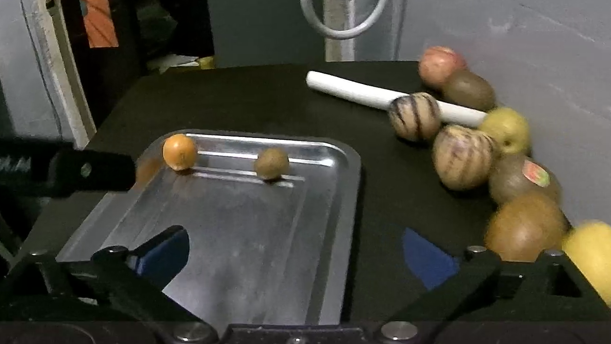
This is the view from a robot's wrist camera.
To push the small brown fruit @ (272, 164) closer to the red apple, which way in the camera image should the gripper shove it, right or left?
Right.
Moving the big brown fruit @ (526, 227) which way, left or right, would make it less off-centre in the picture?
Left.
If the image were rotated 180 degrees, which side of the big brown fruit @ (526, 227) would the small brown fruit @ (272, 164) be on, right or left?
Right.
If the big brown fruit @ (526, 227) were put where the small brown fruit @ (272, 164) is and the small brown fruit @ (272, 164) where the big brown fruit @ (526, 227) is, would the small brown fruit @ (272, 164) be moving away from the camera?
No.
